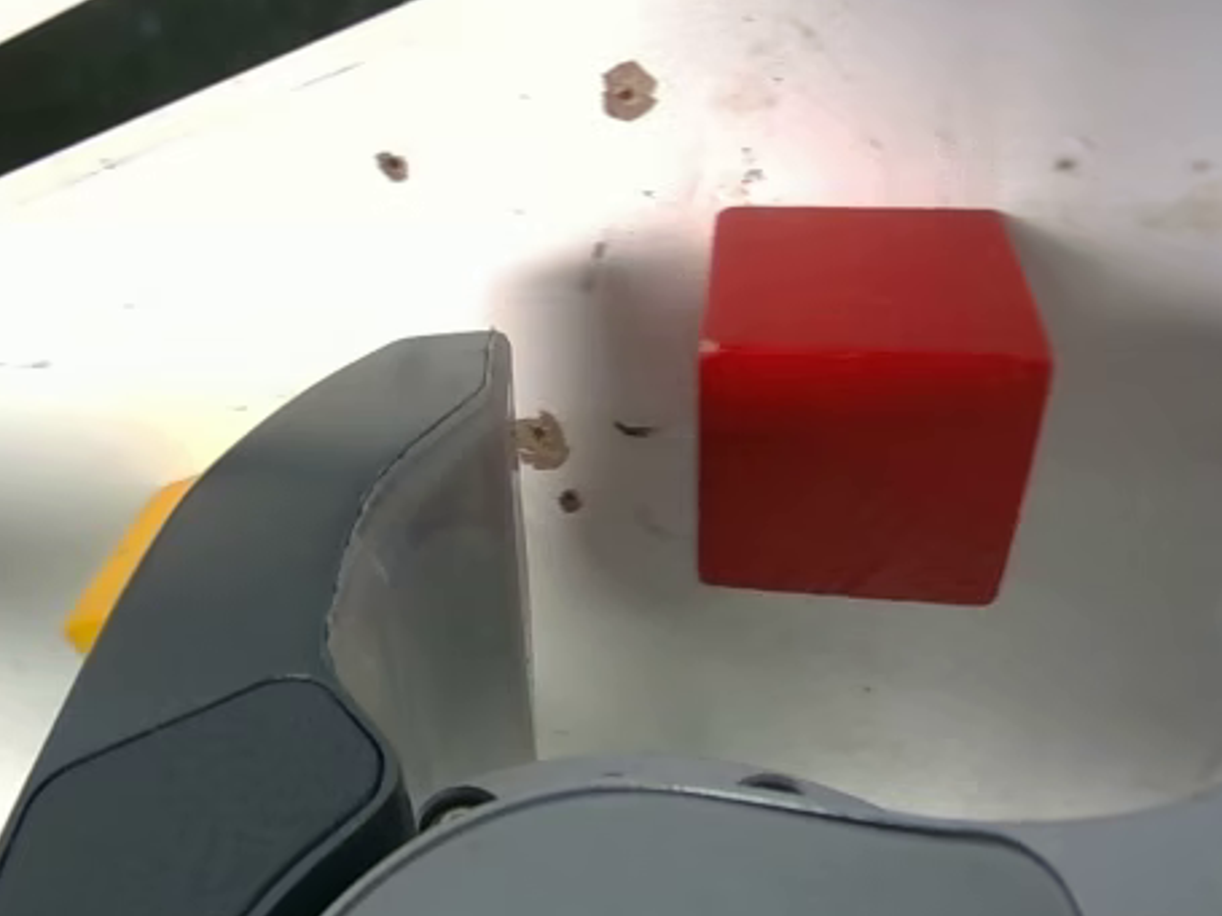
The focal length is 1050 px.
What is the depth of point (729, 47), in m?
0.143
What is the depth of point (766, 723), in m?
0.224
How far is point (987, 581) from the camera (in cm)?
13.7
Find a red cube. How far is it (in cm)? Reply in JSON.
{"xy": [871, 404], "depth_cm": 12.5}
